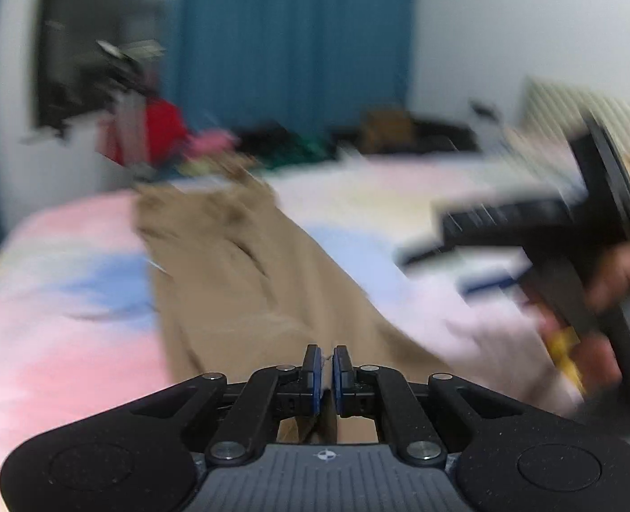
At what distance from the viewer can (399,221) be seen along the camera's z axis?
57.3 centimetres

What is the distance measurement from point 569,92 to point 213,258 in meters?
1.587

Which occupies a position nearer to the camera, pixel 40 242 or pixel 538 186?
pixel 40 242

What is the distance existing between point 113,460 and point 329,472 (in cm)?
4.4

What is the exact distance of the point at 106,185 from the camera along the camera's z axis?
5.074 ft

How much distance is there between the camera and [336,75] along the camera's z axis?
1.826 m

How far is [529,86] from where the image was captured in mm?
1224

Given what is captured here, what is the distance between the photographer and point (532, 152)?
1.127m

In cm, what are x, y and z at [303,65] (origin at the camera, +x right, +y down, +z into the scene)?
(-7.5, -110.3, 172.1)

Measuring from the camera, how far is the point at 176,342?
0.291 meters

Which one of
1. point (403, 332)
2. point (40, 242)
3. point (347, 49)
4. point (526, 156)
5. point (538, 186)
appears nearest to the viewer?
point (403, 332)

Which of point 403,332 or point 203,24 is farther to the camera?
point 203,24

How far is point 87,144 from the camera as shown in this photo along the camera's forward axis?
1.417 meters

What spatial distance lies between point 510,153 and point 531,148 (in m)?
0.145

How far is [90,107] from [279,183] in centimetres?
148.6

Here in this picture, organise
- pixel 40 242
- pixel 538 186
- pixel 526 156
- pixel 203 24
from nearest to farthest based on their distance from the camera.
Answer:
pixel 40 242 → pixel 538 186 → pixel 526 156 → pixel 203 24

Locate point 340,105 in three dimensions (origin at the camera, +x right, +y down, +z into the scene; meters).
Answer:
(0.152, -0.935, 1.934)

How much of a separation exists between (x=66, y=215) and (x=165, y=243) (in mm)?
341

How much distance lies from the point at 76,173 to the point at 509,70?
2.384 meters

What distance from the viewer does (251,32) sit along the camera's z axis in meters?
1.505

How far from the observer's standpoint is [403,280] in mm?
409

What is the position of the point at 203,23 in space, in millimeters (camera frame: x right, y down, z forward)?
(-582, -1199, 1354)

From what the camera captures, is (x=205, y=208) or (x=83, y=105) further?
(x=83, y=105)
